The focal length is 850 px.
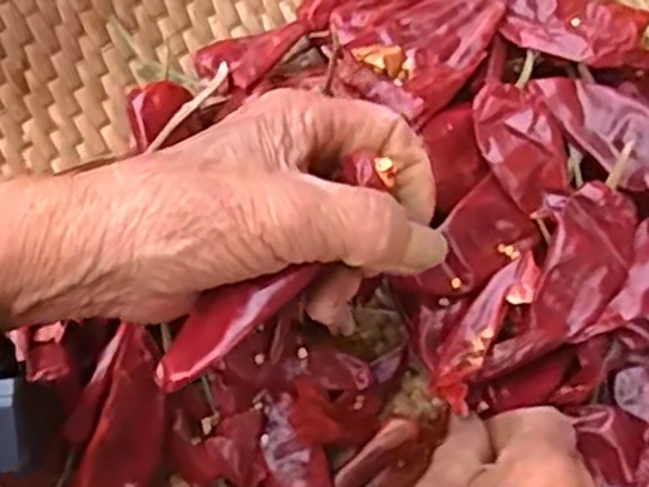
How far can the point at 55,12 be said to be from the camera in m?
0.392

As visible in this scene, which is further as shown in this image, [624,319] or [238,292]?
[624,319]

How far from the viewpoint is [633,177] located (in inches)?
14.91

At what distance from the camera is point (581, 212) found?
0.374 meters

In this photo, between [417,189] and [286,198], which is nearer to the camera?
[286,198]

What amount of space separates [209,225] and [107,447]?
0.162m

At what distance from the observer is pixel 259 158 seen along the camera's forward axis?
0.856 feet

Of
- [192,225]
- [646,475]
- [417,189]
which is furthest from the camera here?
[646,475]

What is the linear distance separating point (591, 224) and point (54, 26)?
0.262m

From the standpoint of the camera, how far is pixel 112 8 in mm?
409

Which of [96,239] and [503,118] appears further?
[503,118]

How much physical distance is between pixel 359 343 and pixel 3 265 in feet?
0.683

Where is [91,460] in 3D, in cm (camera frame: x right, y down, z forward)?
(-10.1, 9.5, 36.2)

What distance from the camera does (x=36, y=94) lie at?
0.405 meters

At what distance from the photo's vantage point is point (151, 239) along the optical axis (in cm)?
24.6

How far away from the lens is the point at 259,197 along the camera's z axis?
0.813 feet

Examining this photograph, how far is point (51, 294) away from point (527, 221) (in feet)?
0.713

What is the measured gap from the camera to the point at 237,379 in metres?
0.386

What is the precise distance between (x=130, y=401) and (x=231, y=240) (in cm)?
14.5

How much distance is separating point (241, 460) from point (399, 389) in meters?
0.087

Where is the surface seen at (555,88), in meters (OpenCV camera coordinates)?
(0.106, -0.072, 0.402)

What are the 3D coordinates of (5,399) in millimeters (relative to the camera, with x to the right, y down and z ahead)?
(-98, 48, 252)

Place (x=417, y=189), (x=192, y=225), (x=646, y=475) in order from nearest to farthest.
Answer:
(x=192, y=225)
(x=417, y=189)
(x=646, y=475)
